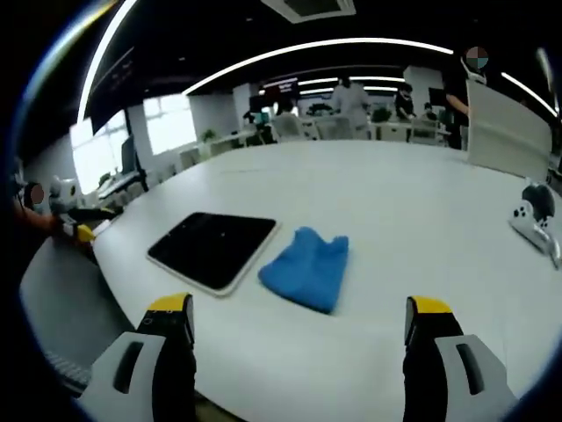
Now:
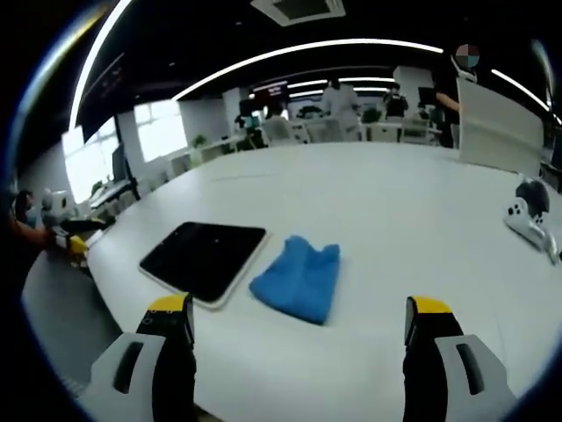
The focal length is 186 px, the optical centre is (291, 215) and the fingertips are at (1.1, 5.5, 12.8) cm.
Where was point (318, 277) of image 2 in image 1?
[327, 267]
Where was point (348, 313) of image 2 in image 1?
[354, 304]
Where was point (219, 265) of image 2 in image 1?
[228, 253]
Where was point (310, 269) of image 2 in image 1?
[320, 259]
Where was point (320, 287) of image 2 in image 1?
[328, 277]
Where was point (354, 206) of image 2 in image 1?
[362, 201]
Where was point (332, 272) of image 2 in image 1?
[341, 262]
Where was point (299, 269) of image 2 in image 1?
[308, 259]
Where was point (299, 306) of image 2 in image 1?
[307, 295]
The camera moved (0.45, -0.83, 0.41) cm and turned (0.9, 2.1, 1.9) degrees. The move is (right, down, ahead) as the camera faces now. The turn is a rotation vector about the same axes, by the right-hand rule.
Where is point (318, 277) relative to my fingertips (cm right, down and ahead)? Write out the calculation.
Same point in image 1: (327, 267)
Lens distortion: small
With the camera's turn undone = (327, 267) rotated by (-0.9, -2.1, -1.9) degrees = (322, 269)
Parallax in y = 269 - 277 = -8 px, too small to triangulate
Estimated depth ~ 19.6 cm
Right of the camera ~ 3.0 cm
Down from the camera ~ 6.8 cm
From the fingertips = (right, down, depth) - fingertips = (3.0, 6.8, 19.6) - (1.1, 5.5, 12.8) = (1.9, 1.3, 6.8) cm
Would the fingertips close on that exact spot? no
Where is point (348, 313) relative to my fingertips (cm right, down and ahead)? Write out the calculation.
Same point in image 1: (354, 304)
Lens distortion: too large to triangulate
Estimated depth ~ 15.9 cm
Right of the camera ~ 5.6 cm
Down from the camera ~ 9.7 cm
From the fingertips = (right, down, depth) - fingertips = (5.6, 9.7, 15.9) - (1.1, 5.5, 12.8) = (4.5, 4.2, 3.1) cm
Would the fingertips close on that exact spot? no
